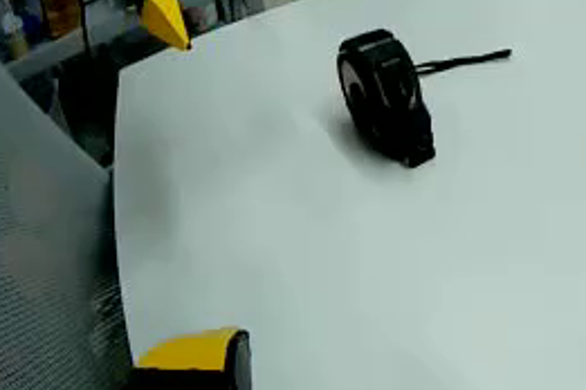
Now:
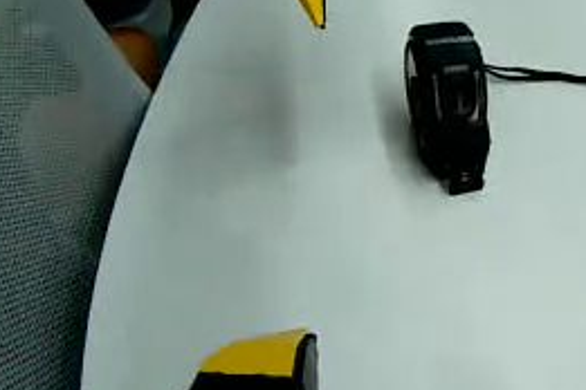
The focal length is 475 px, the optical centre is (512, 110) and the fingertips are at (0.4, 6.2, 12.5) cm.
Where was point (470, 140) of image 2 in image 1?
[415, 119]
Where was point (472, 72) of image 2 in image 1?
[404, 62]
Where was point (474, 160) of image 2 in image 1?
[423, 133]
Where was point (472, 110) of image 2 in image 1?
[411, 94]
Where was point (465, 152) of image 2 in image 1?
[415, 129]
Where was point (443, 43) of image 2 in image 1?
[373, 47]
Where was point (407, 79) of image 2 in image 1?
[344, 88]
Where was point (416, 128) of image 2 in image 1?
[362, 126]
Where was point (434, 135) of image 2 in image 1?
[385, 123]
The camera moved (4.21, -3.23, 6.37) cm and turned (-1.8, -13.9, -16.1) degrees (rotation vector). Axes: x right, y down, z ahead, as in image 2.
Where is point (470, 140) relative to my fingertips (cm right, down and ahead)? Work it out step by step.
Match in image 1: (415, 119)
Lens distortion: small
With the camera's turn undone = (415, 119) rotated by (1.8, 13.9, 16.1) degrees = (533, 93)
Disparity in x = 533 - 470 = 63 px
Pixels from centre = 533 - 512 = 21 px
Depth = (focal length * move right - pixels from centre * move ahead) / disparity = (475 * 4.21 - 21 * 6.37) / 63 = (1999.75 - 133.77) / 63 = 1865.98 / 63 = 29.6 cm
Right of the camera = (x - centre x) * depth / focal length = (470 - 512) * 29.6 / 475 = -2.6 cm
Down from the camera = (y - centre y) * depth / focal length = (140 - 110) * 29.6 / 475 = 1.9 cm
Offset = (right, down, depth) - fingertips = (-2.6, 1.9, 29.6) - (0.4, 6.2, 12.5) = (-3.0, -4.3, 17.1) cm
Would the fingertips close on that exact spot? no
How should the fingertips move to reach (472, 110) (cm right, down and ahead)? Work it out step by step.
Match in image 1: (411, 94)
Lens distortion: small
With the camera's turn undone = (411, 94) rotated by (1.8, 13.9, 16.1) degrees = (536, 69)
Disparity in x = 536 - 472 = 64 px
Pixels from centre = 536 - 512 = 24 px
Depth = (focal length * move right - pixels from centre * move ahead) / disparity = (475 * 4.21 - 24 * 6.37) / 64 = (1999.75 - 152.88) / 64 = 1846.87 / 64 = 28.9 cm
Right of the camera = (x - centre x) * depth / focal length = (472 - 512) * 28.9 / 475 = -2.4 cm
Down from the camera = (y - centre y) * depth / focal length = (110 - 110) * 28.9 / 475 = 0.0 cm
Offset = (right, down, depth) - fingertips = (-2.4, 0.0, 28.9) - (0.4, 6.2, 12.5) = (-2.8, -6.2, 16.4) cm
Would the fingertips close on that exact spot? no
